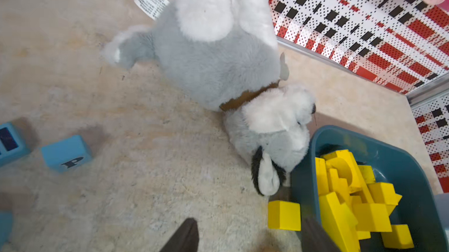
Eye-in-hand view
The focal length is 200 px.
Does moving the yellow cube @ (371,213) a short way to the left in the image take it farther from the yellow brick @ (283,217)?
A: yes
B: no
B
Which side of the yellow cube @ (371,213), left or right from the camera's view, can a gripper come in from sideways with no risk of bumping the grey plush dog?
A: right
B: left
A
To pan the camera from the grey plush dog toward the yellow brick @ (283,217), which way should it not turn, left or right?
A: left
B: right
A
